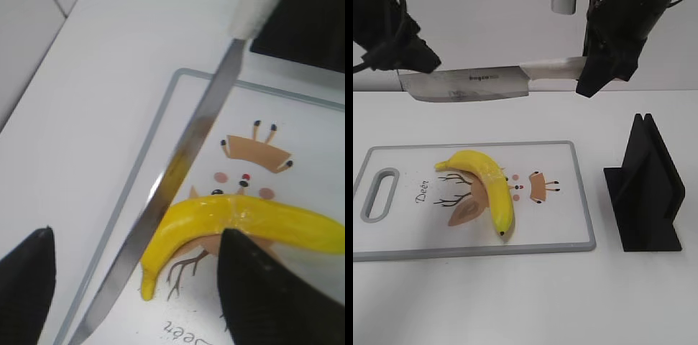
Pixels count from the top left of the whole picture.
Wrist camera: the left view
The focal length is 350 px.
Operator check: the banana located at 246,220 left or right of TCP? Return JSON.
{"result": "right"}
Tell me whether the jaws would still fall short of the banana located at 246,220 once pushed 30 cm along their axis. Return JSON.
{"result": false}
